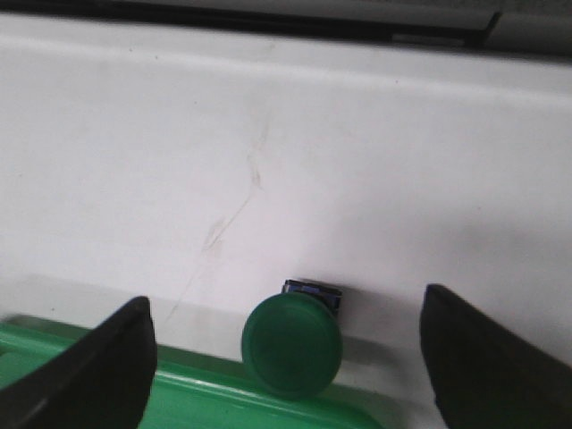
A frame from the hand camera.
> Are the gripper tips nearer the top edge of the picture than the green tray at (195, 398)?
yes
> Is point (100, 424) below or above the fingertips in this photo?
below
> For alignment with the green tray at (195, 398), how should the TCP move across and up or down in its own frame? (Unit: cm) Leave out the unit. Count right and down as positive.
-5.1, 11.1
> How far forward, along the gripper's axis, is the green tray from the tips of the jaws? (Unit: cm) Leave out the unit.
8.8
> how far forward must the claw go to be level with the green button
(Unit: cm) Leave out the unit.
3.9
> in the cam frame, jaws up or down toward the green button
down
